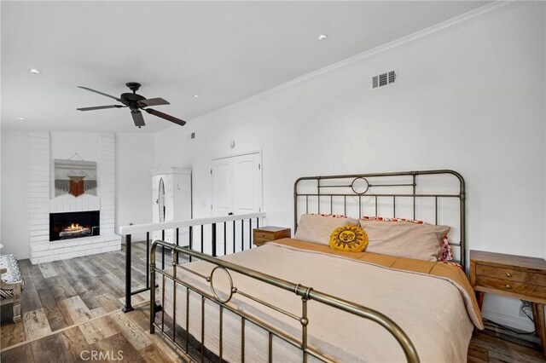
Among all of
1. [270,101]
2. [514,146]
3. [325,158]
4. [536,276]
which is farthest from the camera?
[270,101]

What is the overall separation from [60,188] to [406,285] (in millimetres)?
6680

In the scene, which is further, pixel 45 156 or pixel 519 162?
pixel 45 156

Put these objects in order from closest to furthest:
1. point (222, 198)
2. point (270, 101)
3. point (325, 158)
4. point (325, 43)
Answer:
point (325, 43), point (325, 158), point (270, 101), point (222, 198)

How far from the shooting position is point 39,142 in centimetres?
527

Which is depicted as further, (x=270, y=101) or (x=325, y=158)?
(x=270, y=101)

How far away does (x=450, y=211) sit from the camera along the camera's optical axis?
2447 mm

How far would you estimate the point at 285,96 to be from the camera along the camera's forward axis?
3805mm

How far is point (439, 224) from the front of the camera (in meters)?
2.50

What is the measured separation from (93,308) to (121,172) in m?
4.24

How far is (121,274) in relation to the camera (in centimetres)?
402

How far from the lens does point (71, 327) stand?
241cm

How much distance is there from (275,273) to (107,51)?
108 inches

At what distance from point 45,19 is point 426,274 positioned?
360 cm

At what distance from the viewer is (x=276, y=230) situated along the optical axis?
348 cm

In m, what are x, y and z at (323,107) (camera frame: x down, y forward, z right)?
(-0.98, 3.37, 0.67)

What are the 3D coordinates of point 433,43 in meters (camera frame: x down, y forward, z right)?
(-1.38, 2.54, 1.61)

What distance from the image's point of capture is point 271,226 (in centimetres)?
394

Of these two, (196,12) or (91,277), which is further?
(91,277)

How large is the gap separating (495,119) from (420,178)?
30.7 inches

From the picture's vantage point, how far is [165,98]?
161 inches

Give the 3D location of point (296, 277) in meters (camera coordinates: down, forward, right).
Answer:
(0.72, 1.91, 0.18)

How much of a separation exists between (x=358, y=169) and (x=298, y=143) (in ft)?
3.23
